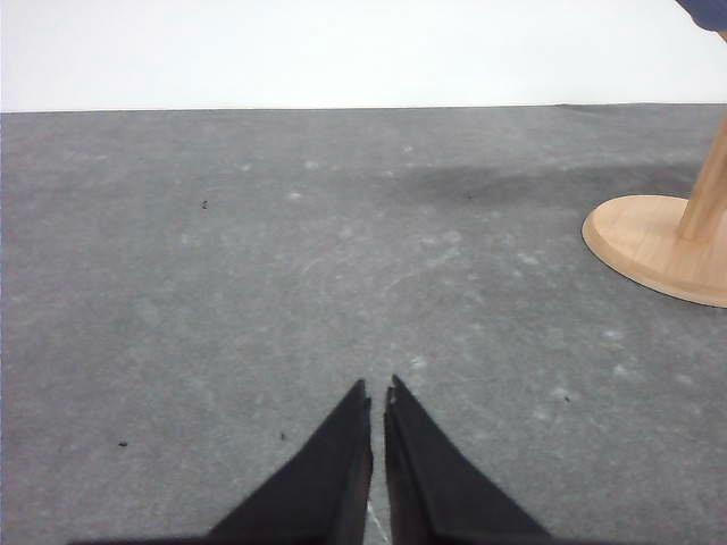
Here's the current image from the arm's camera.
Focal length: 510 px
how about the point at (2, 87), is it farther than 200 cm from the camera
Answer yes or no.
No.
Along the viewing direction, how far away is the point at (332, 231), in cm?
41.8 cm.
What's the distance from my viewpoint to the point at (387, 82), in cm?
69.5 cm.
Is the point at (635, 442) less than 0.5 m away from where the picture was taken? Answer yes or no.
Yes.
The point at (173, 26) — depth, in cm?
62.3 cm.
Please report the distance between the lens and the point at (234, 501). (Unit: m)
0.218 m.
